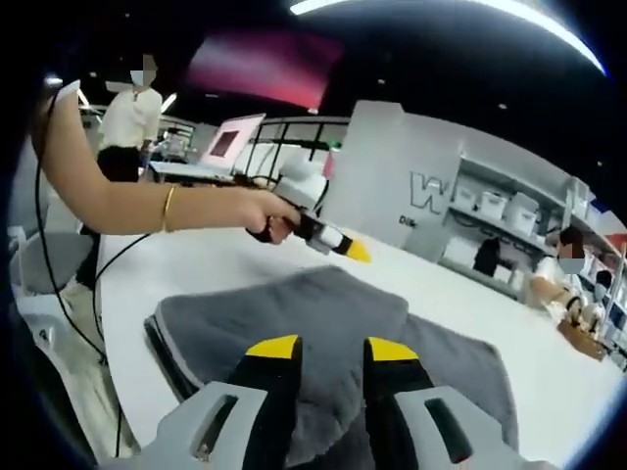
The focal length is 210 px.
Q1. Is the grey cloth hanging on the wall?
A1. No, it's on the table.

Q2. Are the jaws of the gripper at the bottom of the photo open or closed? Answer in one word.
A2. Open

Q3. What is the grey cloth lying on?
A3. The grey cloth is lying on a white table.

Q4. How far does the camera sit from the spot at (x=449, y=289)?
A4. approximately 58.1 cm

Q5. From where the camera stands, is the spot at (x=257, y=279) or the spot at (x=386, y=285) closer?
A5. the spot at (x=257, y=279)

Q6. How far is the spot at (x=333, y=313) from me, looking through this camera?
A6. approximately 25.1 cm

Q7. What depth does the camera see the white table at (x=196, y=269) at?
A7. approximately 27.1 cm

